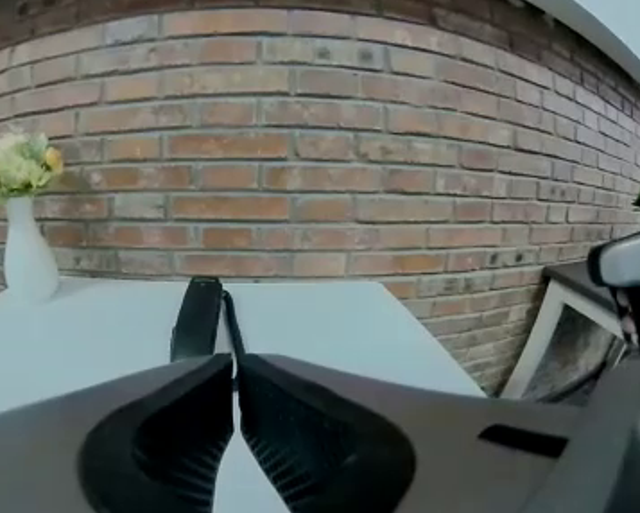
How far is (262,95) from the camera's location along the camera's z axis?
42.1 cm

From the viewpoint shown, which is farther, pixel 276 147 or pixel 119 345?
pixel 276 147

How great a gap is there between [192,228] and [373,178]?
1.186 feet

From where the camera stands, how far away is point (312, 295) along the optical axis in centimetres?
52.4

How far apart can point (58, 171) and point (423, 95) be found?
71.8 centimetres

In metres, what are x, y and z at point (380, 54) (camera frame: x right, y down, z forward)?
(0.139, -0.372, 0.451)

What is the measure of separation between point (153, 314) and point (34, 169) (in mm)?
316

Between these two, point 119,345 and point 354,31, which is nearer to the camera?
point 119,345

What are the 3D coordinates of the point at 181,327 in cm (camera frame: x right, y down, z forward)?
(-15.4, 8.7, 28.3)

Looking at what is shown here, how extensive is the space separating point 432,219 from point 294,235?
0.302m

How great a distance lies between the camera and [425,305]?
670 mm

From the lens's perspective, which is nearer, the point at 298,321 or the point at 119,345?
the point at 119,345

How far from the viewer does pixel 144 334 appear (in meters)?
0.332

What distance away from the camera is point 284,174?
0.477m

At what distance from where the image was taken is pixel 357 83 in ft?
1.503

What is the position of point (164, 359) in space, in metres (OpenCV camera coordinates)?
(-0.190, 0.139, 0.299)

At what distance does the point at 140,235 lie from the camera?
43.6 cm

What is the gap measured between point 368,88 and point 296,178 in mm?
219

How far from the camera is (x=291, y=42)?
15.72 inches

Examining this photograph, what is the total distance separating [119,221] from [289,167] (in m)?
0.346

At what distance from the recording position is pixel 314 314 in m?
0.463
